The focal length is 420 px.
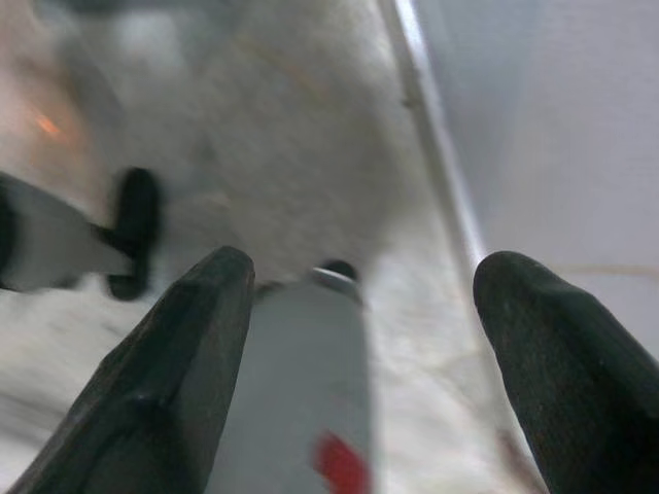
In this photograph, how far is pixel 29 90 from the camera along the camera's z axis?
609 mm

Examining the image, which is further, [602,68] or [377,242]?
[377,242]

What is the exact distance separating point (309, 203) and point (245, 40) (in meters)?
0.252

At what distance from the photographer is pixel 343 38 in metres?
0.563

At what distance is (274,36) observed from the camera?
1.954ft

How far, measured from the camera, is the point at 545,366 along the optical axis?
0.231 feet

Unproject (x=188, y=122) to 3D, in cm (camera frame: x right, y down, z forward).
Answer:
(-21.1, -17.4, 61.7)

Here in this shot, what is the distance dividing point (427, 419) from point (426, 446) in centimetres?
5.2

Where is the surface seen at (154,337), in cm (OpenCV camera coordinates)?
(-2.6, 1.5, 6.2)

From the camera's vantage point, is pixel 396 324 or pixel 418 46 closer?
pixel 418 46

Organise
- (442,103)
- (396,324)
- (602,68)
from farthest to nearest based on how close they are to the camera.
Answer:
(396,324), (442,103), (602,68)

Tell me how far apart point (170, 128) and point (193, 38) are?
0.435 ft

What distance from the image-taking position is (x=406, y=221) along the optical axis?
1.934 feet

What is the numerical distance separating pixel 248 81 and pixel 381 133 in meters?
0.210

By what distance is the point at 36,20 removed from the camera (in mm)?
598

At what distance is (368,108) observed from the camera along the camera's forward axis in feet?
1.881

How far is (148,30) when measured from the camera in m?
0.599

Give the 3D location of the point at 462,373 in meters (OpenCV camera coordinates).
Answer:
(0.199, 0.200, 0.621)

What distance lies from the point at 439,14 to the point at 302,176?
0.912ft

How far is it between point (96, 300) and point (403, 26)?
59.7cm

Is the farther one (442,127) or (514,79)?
(442,127)

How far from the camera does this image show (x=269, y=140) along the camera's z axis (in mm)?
613

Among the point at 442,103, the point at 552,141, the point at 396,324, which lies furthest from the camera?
the point at 396,324
